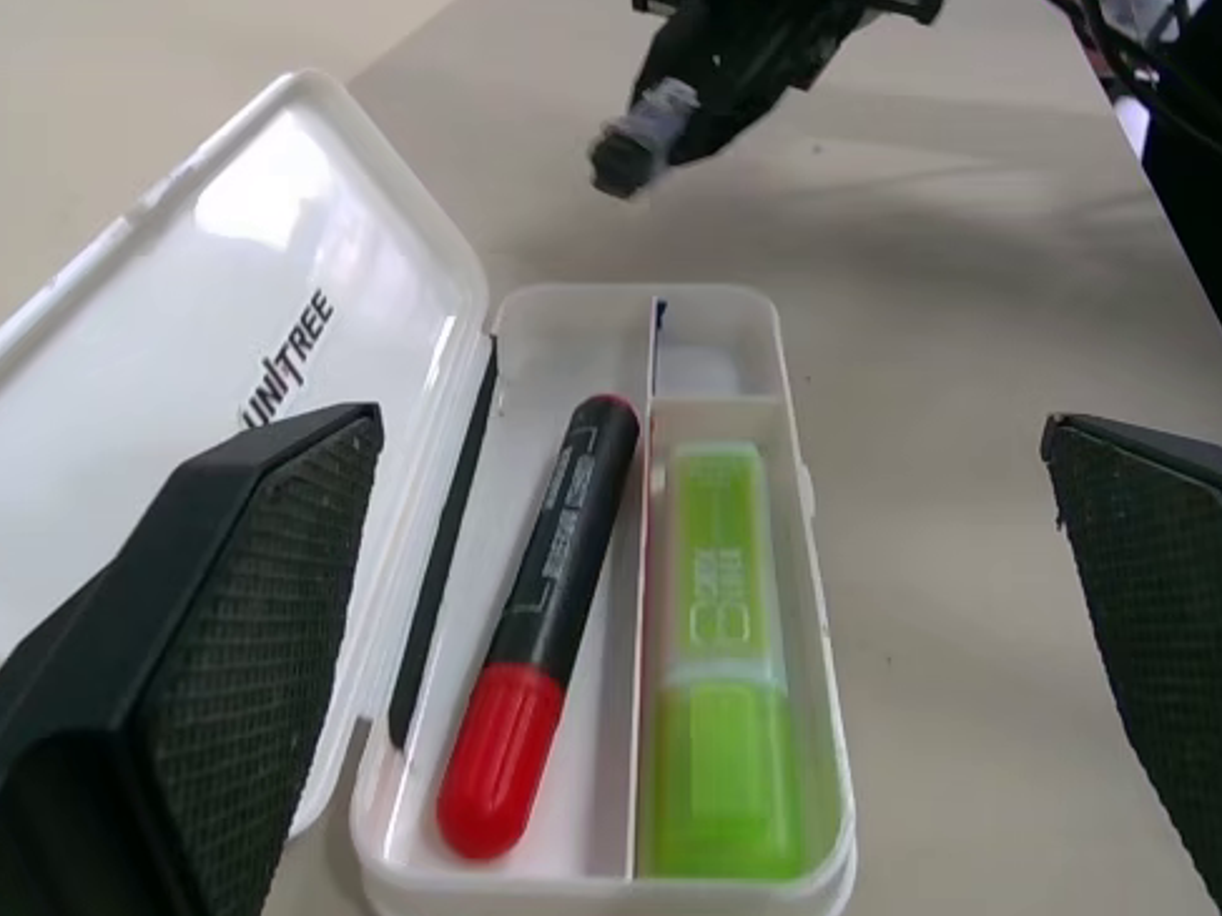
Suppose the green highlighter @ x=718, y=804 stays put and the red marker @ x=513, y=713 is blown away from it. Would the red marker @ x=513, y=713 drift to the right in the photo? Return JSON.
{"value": "no"}
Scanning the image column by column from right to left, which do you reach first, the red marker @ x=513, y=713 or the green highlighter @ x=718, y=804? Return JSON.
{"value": "the green highlighter"}
